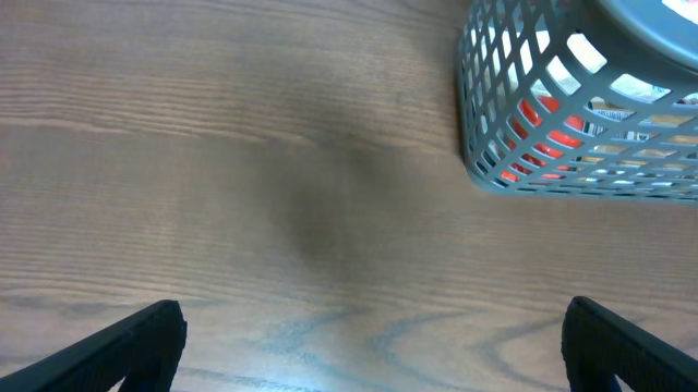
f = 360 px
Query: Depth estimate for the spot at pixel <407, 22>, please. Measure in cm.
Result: 50.1 cm
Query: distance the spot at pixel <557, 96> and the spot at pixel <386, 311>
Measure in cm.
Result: 25.2 cm
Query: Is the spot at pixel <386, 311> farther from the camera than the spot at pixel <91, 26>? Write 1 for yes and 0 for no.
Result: 0
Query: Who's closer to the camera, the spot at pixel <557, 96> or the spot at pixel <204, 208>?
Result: The spot at pixel <557, 96>
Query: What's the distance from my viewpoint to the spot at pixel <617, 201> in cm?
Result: 43.1 cm
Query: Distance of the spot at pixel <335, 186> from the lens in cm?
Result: 41.0 cm
